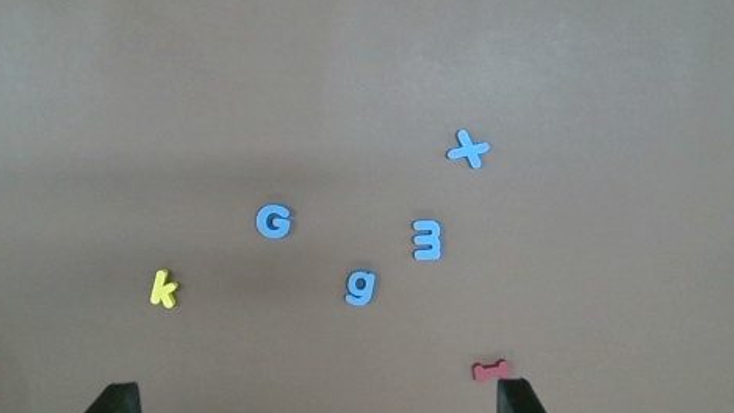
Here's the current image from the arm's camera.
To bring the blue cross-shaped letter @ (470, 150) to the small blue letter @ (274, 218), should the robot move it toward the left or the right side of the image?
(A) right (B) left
B
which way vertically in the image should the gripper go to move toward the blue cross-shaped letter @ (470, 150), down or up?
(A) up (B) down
A
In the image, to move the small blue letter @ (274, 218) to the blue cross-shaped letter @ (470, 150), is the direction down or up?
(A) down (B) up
B
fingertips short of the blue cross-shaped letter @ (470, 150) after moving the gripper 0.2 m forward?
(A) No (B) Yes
B
